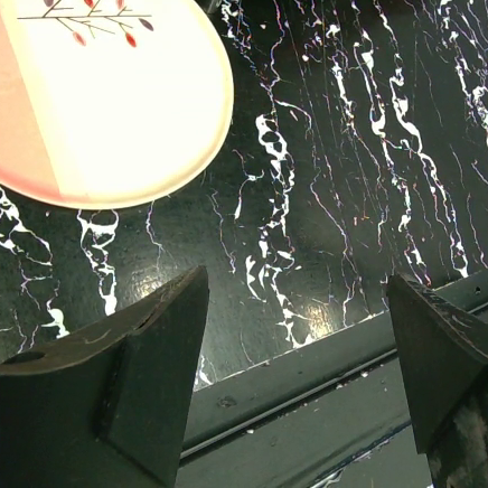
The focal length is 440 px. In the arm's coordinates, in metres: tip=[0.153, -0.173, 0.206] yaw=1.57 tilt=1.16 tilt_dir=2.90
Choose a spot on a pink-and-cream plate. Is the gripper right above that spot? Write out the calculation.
Pink-and-cream plate: at (93, 74)
Where the gripper would land: (170, 303)
Offset right in the picture ≈ -0.071 m
Offset up in the picture ≈ 0.162 m
Picture right, in the arm's axes = (cos(yaw), sin(yaw)) = (cos(1.57), sin(1.57)) = (0.001, 1.000)
Picture up, in the arm's axes = (-sin(yaw), cos(yaw)) = (-1.000, 0.001)
Move = offset right · picture right + offset up · picture up = -0.071 · (0.001, 1.000) + 0.162 · (-1.000, 0.001) = (-0.162, -0.071) m
New position = tip + move = (0.153, -0.173) + (-0.162, -0.071) = (-0.009, -0.244) m
Length of the move = √((-0.162)² + (-0.071)²) = 0.177 m
Lined up (within 0.02 m)? 0.177 ≥ 0.02, so no
